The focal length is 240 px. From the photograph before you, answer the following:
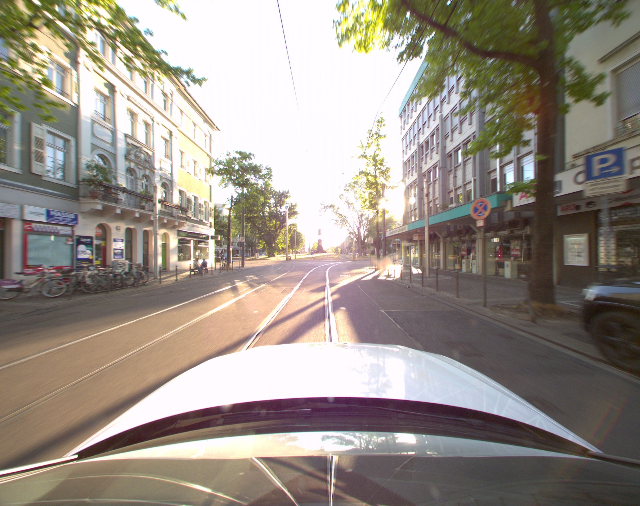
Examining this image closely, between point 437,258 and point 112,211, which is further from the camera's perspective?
point 437,258

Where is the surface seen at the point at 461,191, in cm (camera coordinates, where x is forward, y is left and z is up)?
(1765, -1007, 439)

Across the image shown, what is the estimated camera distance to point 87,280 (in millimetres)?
9715

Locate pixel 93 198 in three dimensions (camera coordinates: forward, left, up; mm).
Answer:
(13400, 12942, 2946)

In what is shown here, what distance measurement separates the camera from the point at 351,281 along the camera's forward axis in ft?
43.0

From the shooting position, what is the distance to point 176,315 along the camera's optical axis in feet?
19.7

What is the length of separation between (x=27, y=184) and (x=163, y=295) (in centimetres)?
898

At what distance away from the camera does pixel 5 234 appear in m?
10.4

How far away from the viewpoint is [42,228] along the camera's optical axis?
1154cm

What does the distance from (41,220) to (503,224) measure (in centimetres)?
2359

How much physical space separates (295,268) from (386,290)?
52.4 ft

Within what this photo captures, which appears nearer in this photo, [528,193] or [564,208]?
[528,193]

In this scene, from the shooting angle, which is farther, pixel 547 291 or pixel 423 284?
pixel 423 284

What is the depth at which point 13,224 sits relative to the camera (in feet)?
34.4

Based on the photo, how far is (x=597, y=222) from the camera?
830cm

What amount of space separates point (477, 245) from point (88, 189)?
23.3 metres

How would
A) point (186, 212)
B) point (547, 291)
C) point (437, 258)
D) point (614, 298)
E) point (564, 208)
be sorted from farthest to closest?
point (186, 212) → point (437, 258) → point (564, 208) → point (547, 291) → point (614, 298)

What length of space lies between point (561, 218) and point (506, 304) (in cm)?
565

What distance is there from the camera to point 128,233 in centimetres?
1728

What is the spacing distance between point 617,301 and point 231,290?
10.4 meters

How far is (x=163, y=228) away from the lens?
66.2 feet

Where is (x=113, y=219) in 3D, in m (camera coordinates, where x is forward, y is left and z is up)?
(15.42, 13.59, 2.06)

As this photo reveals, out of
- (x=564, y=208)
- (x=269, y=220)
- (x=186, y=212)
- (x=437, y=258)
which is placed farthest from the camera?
(x=269, y=220)
